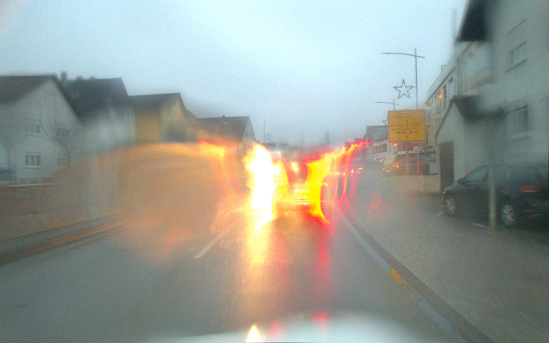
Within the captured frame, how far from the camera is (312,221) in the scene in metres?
13.0

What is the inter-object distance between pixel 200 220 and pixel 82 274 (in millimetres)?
7228

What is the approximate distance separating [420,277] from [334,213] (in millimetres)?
6487

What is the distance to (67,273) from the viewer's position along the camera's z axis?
23.6 ft

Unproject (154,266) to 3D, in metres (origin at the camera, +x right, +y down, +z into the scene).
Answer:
(-1.99, 1.48, 7.35)

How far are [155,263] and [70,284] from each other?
4.99ft

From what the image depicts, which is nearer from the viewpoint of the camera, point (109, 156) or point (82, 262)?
point (82, 262)

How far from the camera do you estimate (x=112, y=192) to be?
14816mm

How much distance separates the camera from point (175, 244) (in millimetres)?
9533

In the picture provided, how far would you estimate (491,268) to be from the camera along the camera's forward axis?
6826mm

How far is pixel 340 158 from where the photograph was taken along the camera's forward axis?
2304 inches

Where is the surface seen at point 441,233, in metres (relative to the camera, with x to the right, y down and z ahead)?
(3.55, 1.35, 10.11)

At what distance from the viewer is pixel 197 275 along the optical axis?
6997 mm

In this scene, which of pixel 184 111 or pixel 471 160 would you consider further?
pixel 184 111

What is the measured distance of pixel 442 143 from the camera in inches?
865

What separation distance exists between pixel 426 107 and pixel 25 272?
63.2ft

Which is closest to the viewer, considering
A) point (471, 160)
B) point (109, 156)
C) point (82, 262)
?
point (82, 262)

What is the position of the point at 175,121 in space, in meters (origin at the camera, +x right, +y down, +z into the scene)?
(-15.97, -6.88, 71.22)

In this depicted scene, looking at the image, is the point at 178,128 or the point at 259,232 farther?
the point at 178,128

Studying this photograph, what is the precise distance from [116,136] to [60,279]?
53794 mm

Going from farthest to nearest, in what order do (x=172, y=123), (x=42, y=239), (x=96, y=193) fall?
(x=172, y=123)
(x=96, y=193)
(x=42, y=239)

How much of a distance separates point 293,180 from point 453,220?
439 centimetres

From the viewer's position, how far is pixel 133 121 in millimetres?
61125
